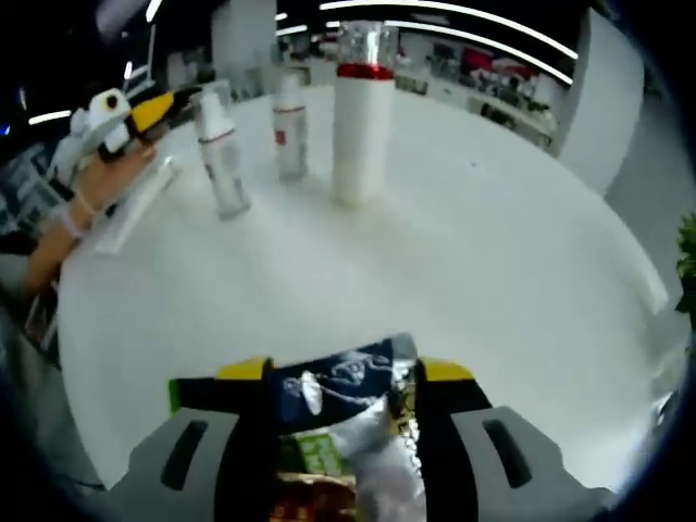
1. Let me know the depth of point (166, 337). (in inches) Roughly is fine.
Estimated at 5 inches.
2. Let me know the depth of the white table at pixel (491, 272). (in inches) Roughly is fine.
Estimated at 7 inches.
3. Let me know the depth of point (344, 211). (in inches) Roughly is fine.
Estimated at 8 inches.
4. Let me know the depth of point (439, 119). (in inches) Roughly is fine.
Estimated at 19 inches.
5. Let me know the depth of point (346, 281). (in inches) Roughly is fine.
Estimated at 6 inches.
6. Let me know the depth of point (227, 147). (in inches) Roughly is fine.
Estimated at 6 inches.
